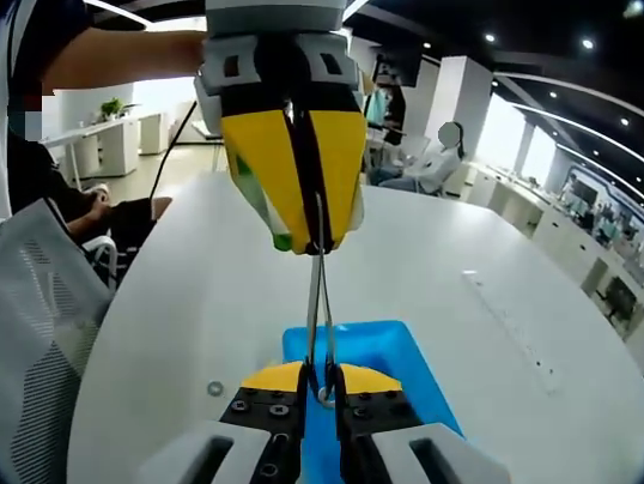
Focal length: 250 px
I'm trying to figure out if the container at x=393, y=352 or point x=389, y=143 is closer to the camera. Which? Answer: The container at x=393, y=352
Give the range difference of point x=119, y=188 relative to point x=237, y=64. Report lengths in inches. Answer: About 79.0 inches
distance camera point x=235, y=158
Report lengths in inches. Answer: About 3.4 inches
Point x=120, y=135 or point x=348, y=66: which one is farther away from the camera? Answer: Point x=120, y=135
